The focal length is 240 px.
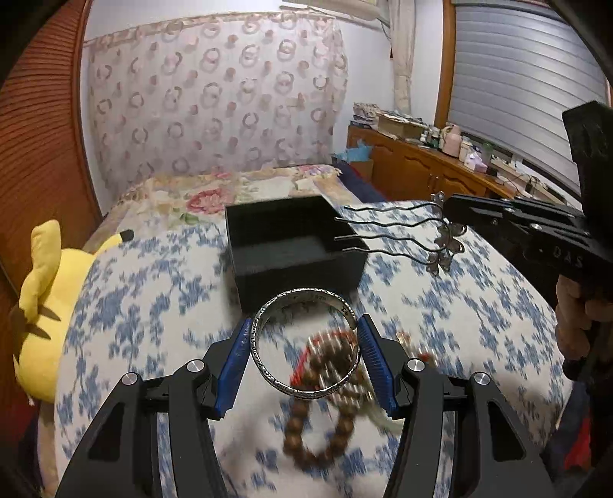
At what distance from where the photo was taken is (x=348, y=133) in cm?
211.0

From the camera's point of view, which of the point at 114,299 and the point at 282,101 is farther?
the point at 282,101

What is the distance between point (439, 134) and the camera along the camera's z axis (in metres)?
1.476

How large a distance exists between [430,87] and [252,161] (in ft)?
5.814

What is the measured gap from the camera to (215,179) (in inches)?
48.65

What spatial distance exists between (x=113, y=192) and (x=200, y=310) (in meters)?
2.202

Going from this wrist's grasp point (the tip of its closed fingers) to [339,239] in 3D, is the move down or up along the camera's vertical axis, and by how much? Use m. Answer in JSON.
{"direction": "up", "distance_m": 0.059}

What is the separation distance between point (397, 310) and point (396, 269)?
0.068 meters

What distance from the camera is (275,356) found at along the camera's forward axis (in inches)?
7.48

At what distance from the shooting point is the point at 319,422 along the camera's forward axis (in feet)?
0.481

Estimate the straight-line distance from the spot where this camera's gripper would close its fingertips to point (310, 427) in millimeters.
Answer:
90

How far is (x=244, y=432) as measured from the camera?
0.444 ft

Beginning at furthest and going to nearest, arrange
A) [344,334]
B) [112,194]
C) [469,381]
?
[112,194]
[344,334]
[469,381]

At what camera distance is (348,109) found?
195.4 centimetres

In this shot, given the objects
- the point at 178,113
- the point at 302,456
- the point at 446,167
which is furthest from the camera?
the point at 178,113

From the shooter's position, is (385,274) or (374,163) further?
(374,163)

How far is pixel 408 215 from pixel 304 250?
0.234m

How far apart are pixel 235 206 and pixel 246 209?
1.4 centimetres

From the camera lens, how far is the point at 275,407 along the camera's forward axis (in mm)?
154

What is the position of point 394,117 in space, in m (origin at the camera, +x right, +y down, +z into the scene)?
(0.677, -1.109, 1.485)

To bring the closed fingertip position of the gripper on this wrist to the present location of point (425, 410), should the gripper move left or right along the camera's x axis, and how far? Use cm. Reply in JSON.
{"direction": "right", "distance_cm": 3.6}

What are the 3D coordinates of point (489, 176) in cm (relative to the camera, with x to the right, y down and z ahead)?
(117.3, -53.8, 110.2)

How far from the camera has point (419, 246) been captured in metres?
0.332

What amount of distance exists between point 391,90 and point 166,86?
2.054 meters

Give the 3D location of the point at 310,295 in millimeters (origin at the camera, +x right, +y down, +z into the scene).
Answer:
(3, 21, 141)

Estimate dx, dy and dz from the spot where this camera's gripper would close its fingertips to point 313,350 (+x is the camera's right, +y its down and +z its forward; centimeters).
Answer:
(0.6, 4.1, 5.8)

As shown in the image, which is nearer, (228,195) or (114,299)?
(114,299)
